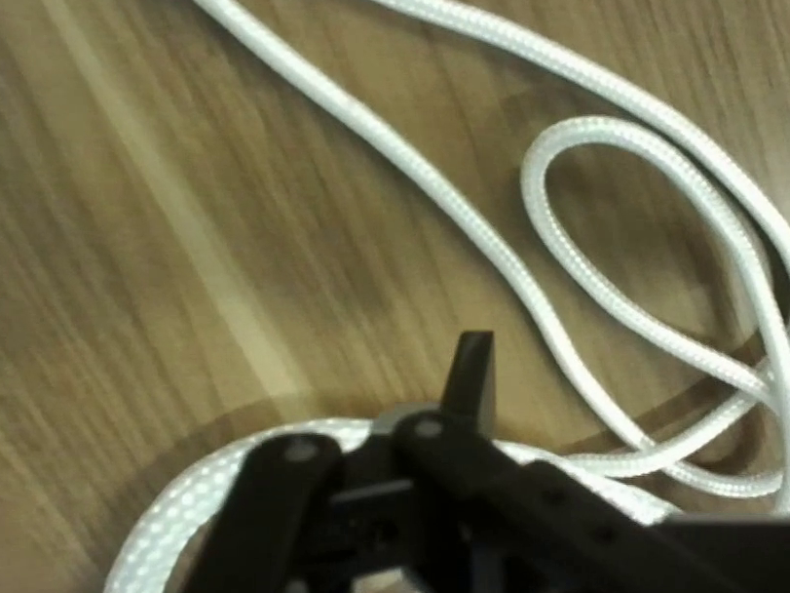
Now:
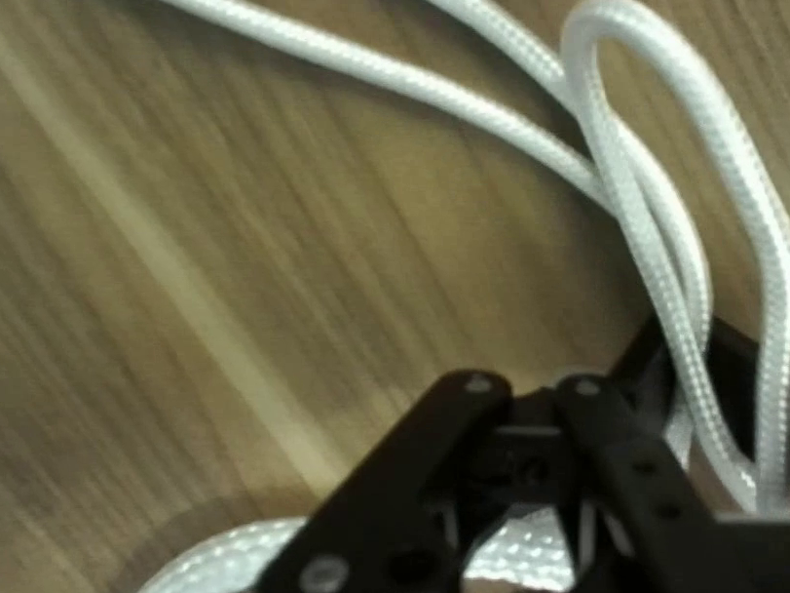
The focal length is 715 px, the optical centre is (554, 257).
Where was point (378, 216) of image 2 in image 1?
[390, 205]
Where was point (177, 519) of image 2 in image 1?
[160, 459]
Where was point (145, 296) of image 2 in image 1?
[165, 254]
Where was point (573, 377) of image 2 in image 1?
on the gripper
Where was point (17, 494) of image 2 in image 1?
[5, 429]
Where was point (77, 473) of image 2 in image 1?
[70, 413]
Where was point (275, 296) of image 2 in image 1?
[287, 266]
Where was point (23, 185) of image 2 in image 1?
[64, 142]
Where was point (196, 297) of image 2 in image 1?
[213, 260]
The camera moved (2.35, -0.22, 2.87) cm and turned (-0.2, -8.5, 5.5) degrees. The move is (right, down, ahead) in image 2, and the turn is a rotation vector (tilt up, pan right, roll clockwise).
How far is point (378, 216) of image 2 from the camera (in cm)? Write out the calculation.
Match in image 1: (390, 205)
Lens distortion: small
With the camera's turn undone = (390, 205) rotated by (0.2, 8.5, -5.5) degrees = (494, 214)
Disparity in x = 494 - 378 = 116 px
Pixels from centre = 494 - 554 = -60 px
Depth = (focal length · move right - pixels from centre · move ahead) / disparity = (715 · 2.35 - (-60) · 2.87) / 116 = (1680.25 - (-172.2)) / 116 = 1852.45 / 116 = 16.0 cm
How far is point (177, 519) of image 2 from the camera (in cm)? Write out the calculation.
Match in image 1: (160, 459)
Lens distortion: small
With the camera's turn undone = (160, 459) rotated by (0.2, 8.5, -5.5) degrees = (308, 473)
Disparity in x = 308 - 177 = 131 px
Pixels from centre = 308 - 554 = -246 px
Depth = (focal length · move right - pixels from centre · move ahead) / disparity = (715 · 2.35 - (-246) · 2.87) / 131 = (1680.25 - (-706.02)) / 131 = 2386.27 / 131 = 18.2 cm
